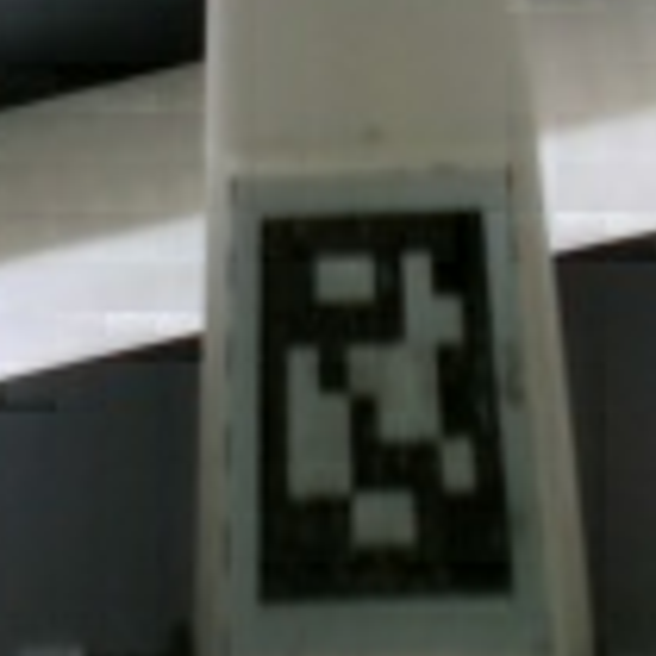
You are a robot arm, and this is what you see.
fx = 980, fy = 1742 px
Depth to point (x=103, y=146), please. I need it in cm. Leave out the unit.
22.0
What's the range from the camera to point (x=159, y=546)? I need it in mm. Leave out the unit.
307
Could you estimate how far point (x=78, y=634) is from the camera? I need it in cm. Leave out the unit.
32.5
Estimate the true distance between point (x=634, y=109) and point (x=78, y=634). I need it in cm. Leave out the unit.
20.6
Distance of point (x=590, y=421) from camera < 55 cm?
Yes.
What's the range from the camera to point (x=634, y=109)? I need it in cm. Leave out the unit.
20.0
